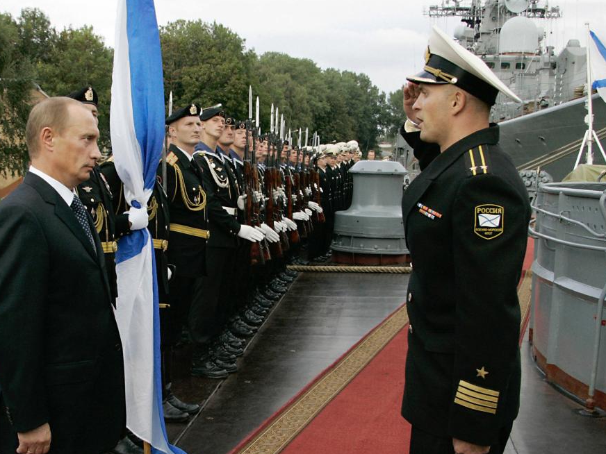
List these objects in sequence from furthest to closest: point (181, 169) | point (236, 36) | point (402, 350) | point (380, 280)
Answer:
point (236, 36) → point (380, 280) → point (402, 350) → point (181, 169)

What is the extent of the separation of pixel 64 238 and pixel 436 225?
3.98 ft

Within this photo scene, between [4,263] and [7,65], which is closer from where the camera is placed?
[4,263]

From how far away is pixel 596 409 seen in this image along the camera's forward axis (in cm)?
419

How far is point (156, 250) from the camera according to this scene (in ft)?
13.4

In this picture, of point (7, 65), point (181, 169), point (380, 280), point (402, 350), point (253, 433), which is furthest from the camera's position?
point (7, 65)

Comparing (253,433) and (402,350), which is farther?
(402,350)

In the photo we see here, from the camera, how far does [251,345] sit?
19.4 ft

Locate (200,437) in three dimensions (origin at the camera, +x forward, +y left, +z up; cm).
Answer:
(380, 59, -121)

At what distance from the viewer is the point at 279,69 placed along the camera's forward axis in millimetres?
71279

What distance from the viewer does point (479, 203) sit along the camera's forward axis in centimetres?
188

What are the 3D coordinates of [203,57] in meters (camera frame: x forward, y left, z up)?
(45.18, 6.77, 11.49)

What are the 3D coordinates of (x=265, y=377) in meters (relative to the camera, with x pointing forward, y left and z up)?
(4.91, 0.28, -1.12)

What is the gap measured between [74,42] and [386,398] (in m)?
48.1

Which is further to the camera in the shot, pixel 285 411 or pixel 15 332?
pixel 285 411

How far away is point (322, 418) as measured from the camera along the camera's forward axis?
4.06 m

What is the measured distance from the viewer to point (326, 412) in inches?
164

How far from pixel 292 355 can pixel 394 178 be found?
596cm

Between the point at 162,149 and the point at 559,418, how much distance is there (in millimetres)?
2909

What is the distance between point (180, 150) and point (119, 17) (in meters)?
1.67

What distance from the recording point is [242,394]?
455 cm

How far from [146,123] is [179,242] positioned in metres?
1.54

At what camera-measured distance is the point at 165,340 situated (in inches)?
167
